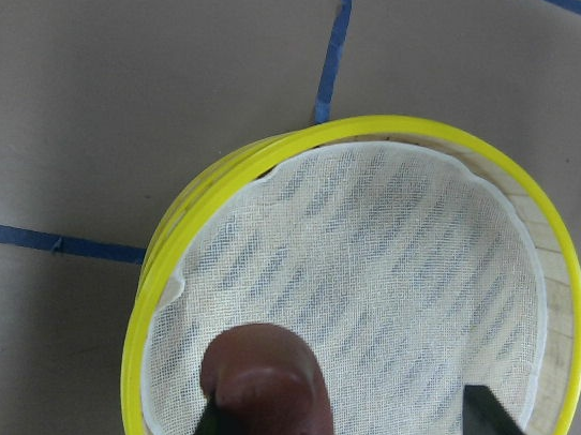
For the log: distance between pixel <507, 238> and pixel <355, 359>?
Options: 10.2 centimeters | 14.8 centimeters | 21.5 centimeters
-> 10.2 centimeters
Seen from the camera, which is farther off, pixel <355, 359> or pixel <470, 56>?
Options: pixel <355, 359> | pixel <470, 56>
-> pixel <470, 56>
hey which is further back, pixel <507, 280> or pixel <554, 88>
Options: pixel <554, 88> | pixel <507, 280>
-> pixel <554, 88>
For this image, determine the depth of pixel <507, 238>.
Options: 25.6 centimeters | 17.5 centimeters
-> 25.6 centimeters
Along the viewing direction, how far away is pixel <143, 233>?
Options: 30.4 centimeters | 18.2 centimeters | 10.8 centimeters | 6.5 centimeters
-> 30.4 centimeters
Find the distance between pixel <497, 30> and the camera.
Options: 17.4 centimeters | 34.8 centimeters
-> 34.8 centimeters
